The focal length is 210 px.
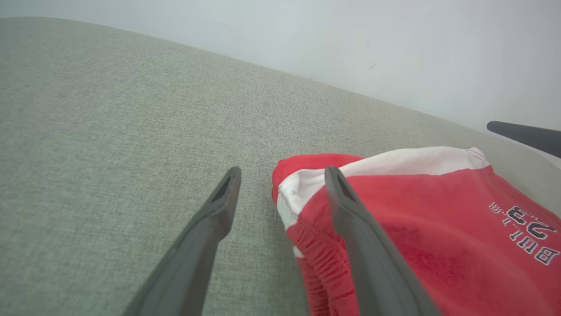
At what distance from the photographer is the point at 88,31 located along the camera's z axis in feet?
0.775

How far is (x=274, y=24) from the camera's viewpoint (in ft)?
1.325

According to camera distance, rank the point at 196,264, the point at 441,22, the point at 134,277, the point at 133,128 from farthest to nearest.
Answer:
the point at 441,22 > the point at 133,128 > the point at 134,277 > the point at 196,264

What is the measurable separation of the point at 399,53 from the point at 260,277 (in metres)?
0.517

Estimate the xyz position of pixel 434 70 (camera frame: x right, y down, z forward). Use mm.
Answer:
(347, -219, 468)

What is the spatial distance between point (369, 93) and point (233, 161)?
46.4 cm

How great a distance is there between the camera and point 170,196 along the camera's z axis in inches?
5.20

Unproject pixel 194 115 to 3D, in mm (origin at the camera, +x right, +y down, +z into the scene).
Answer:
(-75, -45, 182)

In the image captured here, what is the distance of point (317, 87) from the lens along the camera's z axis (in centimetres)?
29.9

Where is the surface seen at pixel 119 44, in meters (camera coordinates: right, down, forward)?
(-0.185, -0.141, 0.233)

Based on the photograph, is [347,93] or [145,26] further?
[145,26]

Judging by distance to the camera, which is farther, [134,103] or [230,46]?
[230,46]

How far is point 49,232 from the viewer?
0.103 meters

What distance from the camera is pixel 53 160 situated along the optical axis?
0.125 meters

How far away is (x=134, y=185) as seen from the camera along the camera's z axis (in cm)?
13.0

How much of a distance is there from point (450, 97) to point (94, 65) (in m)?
0.687

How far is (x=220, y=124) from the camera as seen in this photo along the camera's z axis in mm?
184

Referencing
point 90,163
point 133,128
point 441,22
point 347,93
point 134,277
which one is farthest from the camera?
point 441,22

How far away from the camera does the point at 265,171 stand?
0.539 ft

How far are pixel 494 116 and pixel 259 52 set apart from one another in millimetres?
645

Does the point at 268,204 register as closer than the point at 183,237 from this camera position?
No

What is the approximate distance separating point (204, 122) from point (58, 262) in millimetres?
127

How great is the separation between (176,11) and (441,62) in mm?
559
